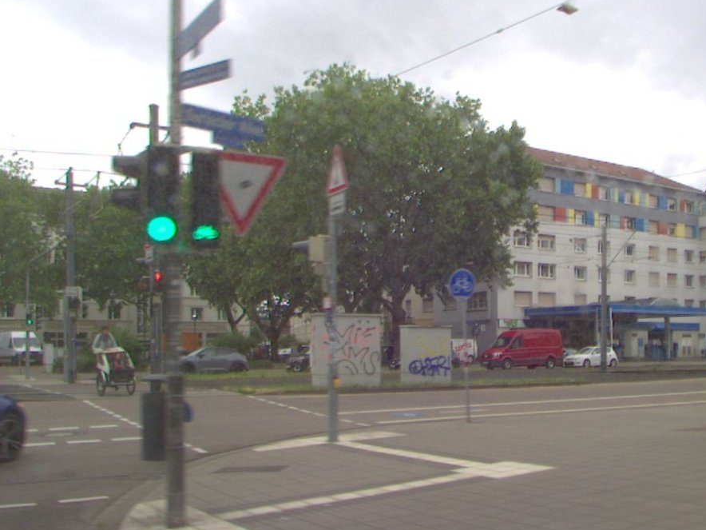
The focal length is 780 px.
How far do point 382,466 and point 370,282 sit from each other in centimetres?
5106

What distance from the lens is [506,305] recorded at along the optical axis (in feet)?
246

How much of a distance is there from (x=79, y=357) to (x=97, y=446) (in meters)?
35.5

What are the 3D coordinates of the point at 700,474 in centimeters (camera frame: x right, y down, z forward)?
(368, 212, 784)

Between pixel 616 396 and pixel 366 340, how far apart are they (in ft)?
24.9

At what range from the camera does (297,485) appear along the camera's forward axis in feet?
28.5

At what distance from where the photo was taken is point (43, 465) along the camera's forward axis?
10.5m

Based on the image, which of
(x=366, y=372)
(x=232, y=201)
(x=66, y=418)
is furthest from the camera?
(x=366, y=372)

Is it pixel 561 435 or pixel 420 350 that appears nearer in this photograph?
pixel 561 435

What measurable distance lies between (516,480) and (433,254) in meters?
45.8

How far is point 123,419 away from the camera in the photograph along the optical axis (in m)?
16.1

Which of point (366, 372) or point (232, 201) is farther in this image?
point (366, 372)

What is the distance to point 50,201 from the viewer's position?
72905 millimetres

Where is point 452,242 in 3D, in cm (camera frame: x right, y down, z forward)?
(681, -146, 5309)

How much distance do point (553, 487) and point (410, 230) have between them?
54217 mm

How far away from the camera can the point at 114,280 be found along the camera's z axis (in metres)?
81.9

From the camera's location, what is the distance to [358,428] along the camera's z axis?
48.1 ft

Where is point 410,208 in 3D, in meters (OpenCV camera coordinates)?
(4.71, -4.34, 63.64)

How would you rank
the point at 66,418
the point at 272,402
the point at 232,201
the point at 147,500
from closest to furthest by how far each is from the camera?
the point at 232,201, the point at 147,500, the point at 66,418, the point at 272,402

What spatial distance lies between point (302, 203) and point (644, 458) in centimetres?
4269

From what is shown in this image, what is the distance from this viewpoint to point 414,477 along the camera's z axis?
29.0 ft

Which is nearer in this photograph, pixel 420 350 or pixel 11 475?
pixel 11 475

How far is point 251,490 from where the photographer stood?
858cm
